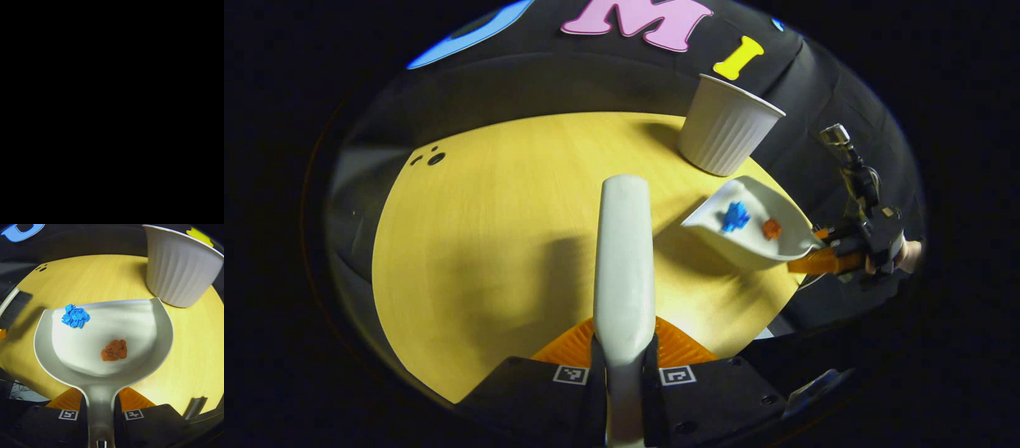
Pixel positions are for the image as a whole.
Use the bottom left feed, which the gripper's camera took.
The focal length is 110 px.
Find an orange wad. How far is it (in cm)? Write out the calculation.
Location: (114, 350)
Endpoints: (101, 352), (127, 348)
Apparent span = sqrt((127 - 101)**2 + (352 - 348)**2) = 26 px
Actual span ~ 3.9 cm
Depth = focal length * actual span / apparent span = 110 * 3.9 / 26 = 16.5 cm
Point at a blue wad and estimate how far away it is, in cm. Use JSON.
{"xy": [75, 316], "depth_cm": 17.9}
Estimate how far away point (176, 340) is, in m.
0.168
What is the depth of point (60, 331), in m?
0.187
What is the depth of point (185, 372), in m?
0.140
